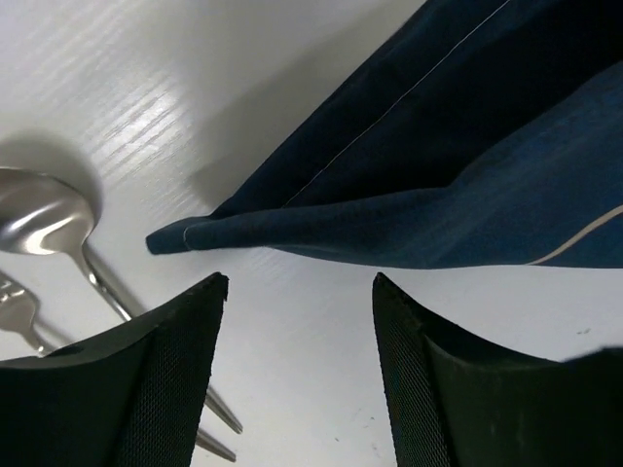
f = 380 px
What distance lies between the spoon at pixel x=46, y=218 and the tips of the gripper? 10.1 cm.
